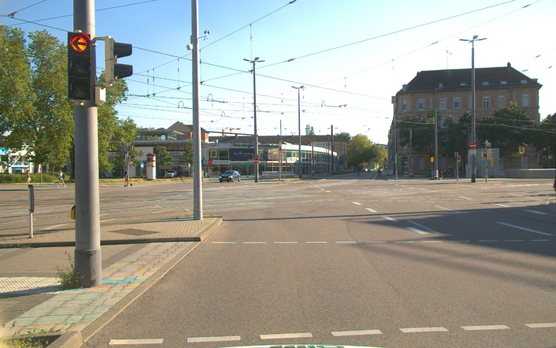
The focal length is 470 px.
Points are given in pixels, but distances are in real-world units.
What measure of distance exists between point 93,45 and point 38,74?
69206 mm

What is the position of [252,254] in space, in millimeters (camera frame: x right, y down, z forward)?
(-561, 1480, 8778)

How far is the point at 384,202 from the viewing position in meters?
22.1

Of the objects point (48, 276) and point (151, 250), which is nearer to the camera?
point (48, 276)

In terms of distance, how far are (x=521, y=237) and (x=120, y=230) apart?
9875mm

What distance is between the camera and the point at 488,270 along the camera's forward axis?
24.8 ft

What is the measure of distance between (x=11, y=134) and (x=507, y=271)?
242 feet

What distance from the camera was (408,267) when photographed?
7704 millimetres

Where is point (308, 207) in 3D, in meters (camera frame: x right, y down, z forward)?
(1.07, 1.42, 19.39)

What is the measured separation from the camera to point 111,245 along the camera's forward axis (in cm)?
965

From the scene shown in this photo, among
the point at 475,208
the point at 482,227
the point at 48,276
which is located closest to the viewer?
the point at 48,276

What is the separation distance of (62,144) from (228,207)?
2043 inches

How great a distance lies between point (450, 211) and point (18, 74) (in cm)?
5186

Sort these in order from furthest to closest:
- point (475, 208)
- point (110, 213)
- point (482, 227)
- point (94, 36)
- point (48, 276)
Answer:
point (475, 208) → point (110, 213) → point (482, 227) → point (48, 276) → point (94, 36)

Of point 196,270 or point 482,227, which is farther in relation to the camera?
point 482,227

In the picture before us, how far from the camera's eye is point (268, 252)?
9.10m

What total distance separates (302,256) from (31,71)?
63874mm

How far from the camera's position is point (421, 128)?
78.3m

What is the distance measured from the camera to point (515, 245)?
1034 cm

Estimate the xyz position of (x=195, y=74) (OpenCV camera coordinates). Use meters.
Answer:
(-2.51, -2.67, 13.54)

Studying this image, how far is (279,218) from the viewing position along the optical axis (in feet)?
50.6

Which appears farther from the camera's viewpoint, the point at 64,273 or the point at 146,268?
the point at 146,268

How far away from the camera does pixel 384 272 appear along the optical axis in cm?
734
